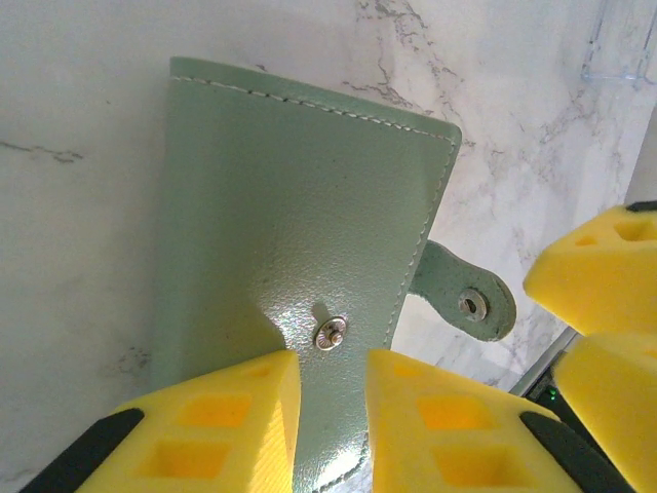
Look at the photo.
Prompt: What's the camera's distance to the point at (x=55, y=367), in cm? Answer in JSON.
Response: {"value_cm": 7.5}

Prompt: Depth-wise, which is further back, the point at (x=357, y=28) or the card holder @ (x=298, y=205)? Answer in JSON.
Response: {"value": "point at (x=357, y=28)"}

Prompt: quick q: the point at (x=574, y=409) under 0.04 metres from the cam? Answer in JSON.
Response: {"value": false}

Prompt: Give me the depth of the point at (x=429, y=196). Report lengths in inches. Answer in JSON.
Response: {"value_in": 3.7}

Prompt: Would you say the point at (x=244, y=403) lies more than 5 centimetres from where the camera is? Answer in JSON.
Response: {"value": true}

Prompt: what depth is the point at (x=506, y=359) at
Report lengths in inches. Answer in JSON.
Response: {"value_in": 12.0}

